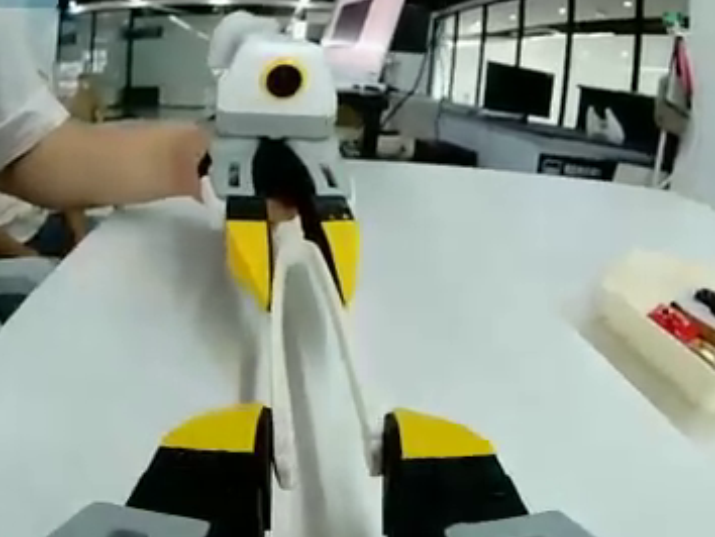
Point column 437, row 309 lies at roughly eleven inches from the camera.
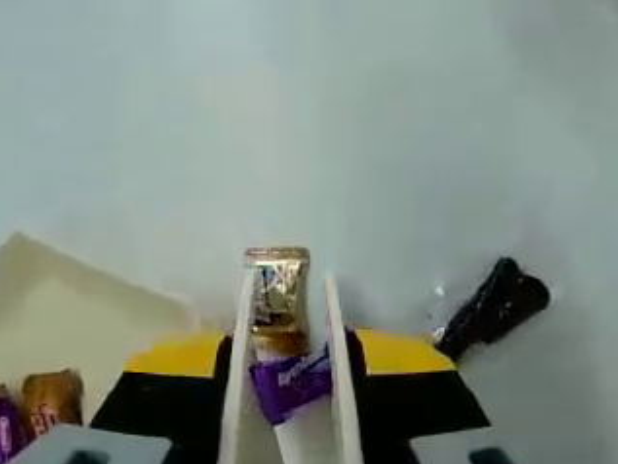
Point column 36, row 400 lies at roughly six inches from the camera.
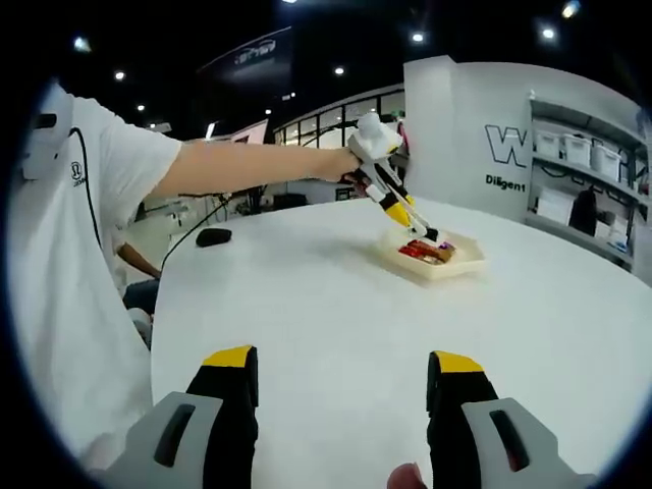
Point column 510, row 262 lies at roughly fourteen inches from the camera.
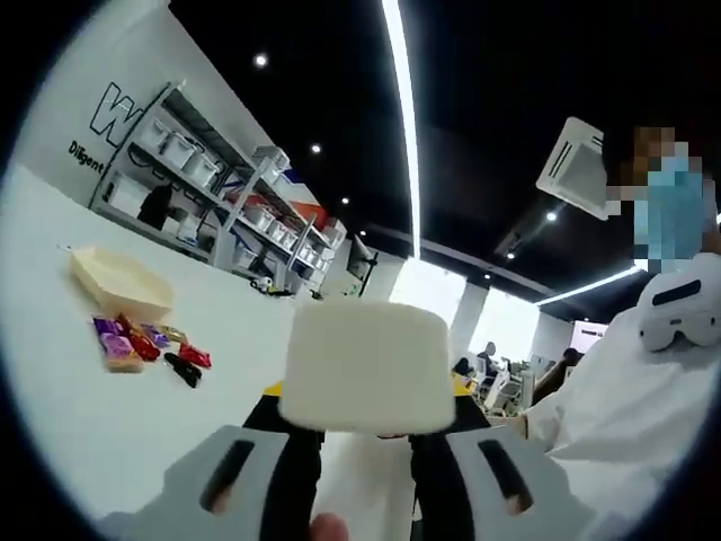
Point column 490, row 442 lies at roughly two inches from the camera.
